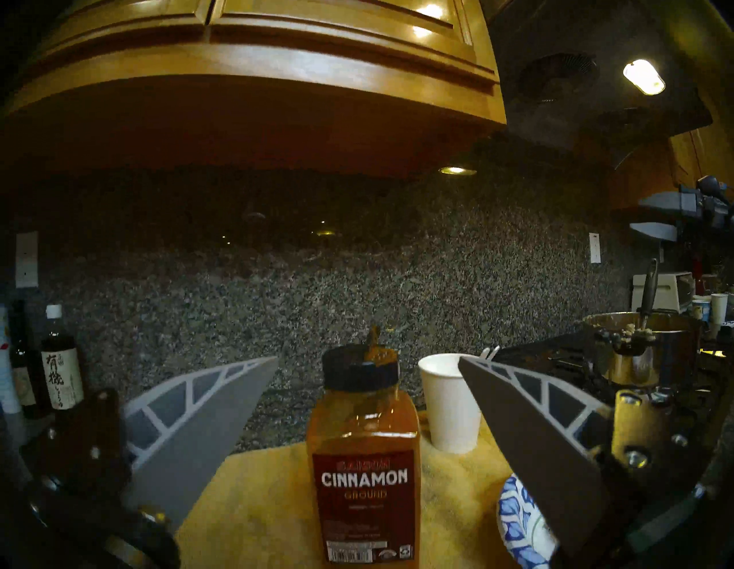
the cinnamon located at (364, 453) compared to the surface at (239, 240), nearer - The cinnamon located at (364, 453).
camera distance difference the surface at (195, 195) vs the surface at (199, 456) - 17 in.
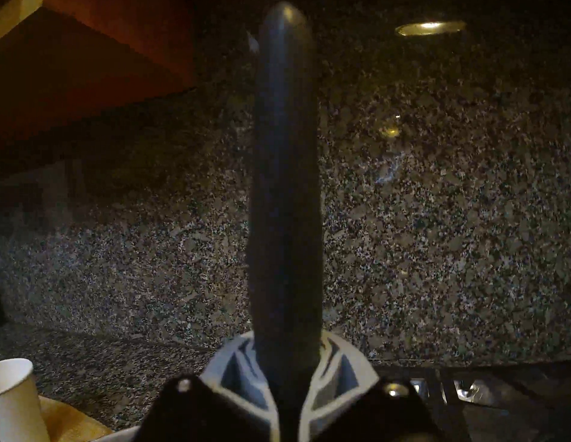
the surface at (499, 441) compared to the metal ladle located at (285, 181), nearer - The metal ladle located at (285, 181).
camera distance difference the surface at (369, 134) vs the surface at (135, 34) - 3 in.
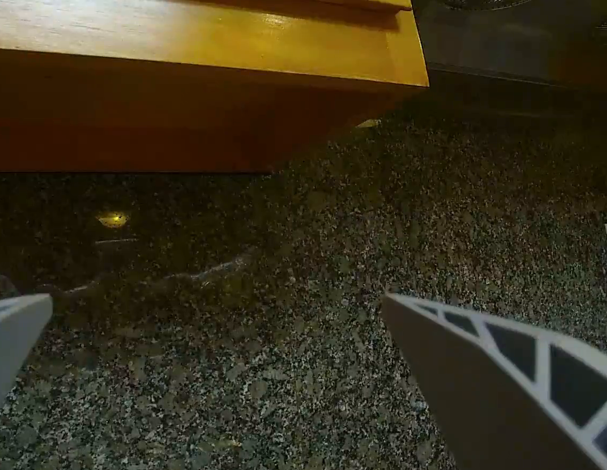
the surface at (450, 91) compared to the surface at (406, 391), nearer - The surface at (406, 391).
camera distance difference the surface at (210, 412) vs the surface at (85, 51) - 12 in.
